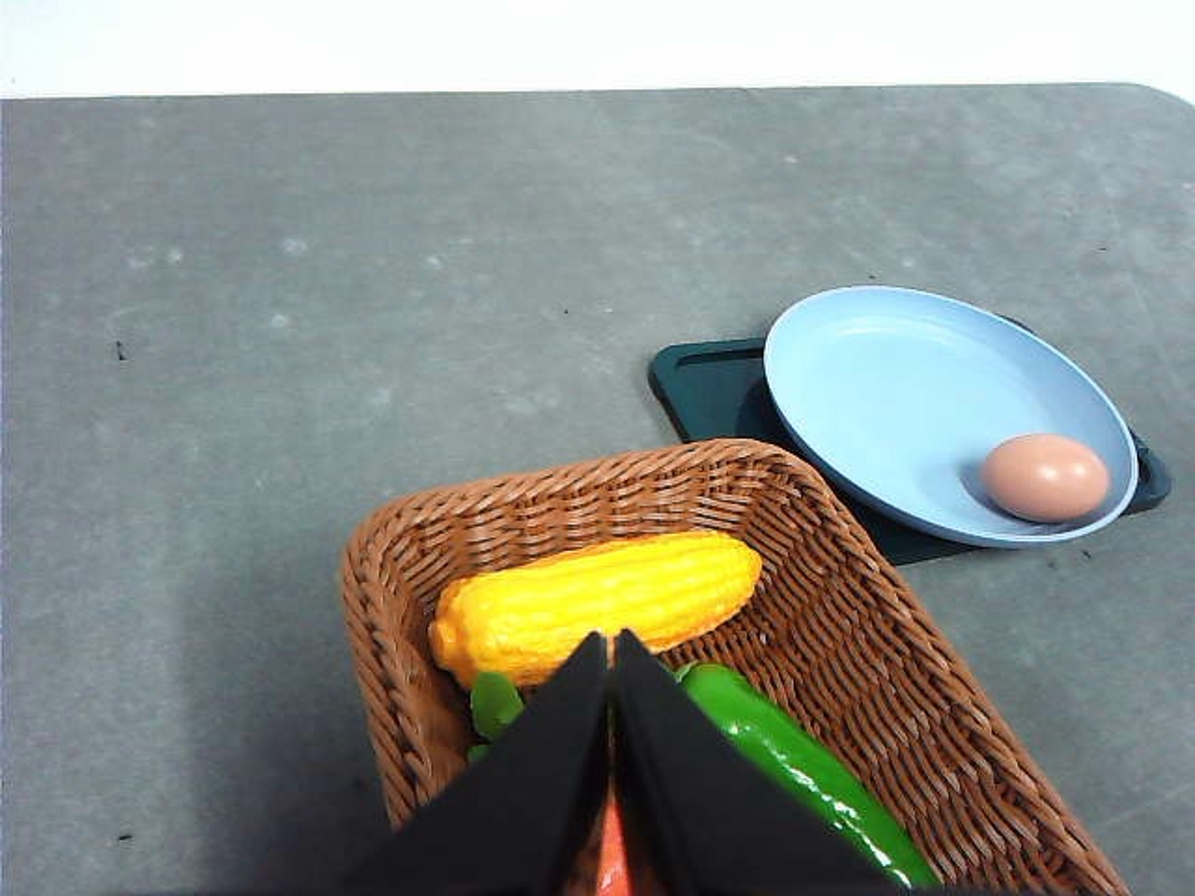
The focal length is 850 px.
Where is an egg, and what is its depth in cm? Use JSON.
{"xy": [1042, 476], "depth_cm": 41.9}
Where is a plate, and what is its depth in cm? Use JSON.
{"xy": [899, 383], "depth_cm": 50.9}
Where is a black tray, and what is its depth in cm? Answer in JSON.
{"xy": [712, 387], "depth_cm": 48.5}
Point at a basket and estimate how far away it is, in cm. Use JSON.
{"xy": [835, 639], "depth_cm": 33.6}
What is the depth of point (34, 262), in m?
0.471
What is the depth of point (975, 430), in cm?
49.1
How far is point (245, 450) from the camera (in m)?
0.402
